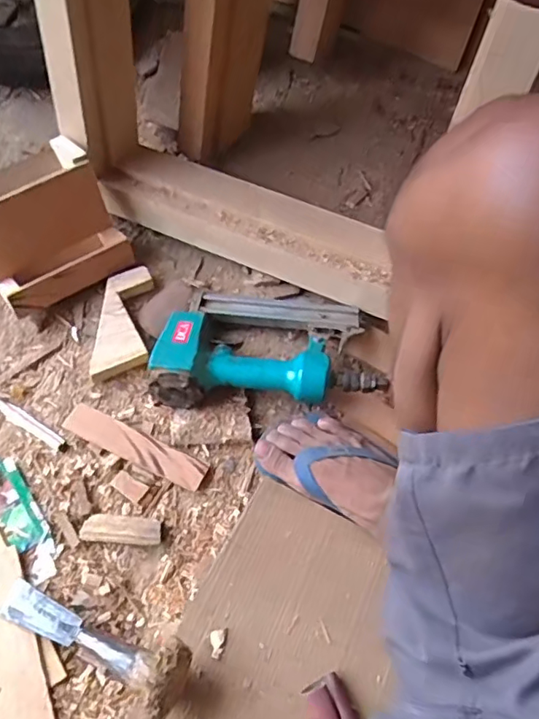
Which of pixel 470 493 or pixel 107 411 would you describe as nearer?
pixel 470 493

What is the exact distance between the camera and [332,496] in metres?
0.541

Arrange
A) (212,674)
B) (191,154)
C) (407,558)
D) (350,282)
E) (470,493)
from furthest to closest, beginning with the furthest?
(191,154), (350,282), (212,674), (407,558), (470,493)

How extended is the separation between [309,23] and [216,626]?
3.181ft

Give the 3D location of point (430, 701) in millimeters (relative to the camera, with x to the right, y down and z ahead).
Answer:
(107, 229, 366)

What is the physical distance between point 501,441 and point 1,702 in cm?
48.2

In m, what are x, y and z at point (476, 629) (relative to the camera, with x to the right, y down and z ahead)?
(0.133, 0.174, 0.356)

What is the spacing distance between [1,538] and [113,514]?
0.369 feet

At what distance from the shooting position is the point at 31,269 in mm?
699

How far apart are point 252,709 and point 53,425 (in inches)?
14.09

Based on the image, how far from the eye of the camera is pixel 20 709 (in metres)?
0.471

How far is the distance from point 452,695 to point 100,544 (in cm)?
35.5

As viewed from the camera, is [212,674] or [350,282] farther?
[350,282]

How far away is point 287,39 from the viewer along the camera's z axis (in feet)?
3.545

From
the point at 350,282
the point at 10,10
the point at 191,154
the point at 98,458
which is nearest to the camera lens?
the point at 98,458

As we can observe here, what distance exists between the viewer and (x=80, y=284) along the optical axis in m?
0.701

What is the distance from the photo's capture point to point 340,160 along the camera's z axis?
2.936 ft

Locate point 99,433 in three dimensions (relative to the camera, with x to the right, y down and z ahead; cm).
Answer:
(-18.9, 8.2, 60.5)

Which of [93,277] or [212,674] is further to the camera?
[93,277]

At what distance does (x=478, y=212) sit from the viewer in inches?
8.61

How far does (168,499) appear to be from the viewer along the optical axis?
0.584 meters

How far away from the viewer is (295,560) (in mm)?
530

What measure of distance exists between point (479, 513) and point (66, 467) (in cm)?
45.2
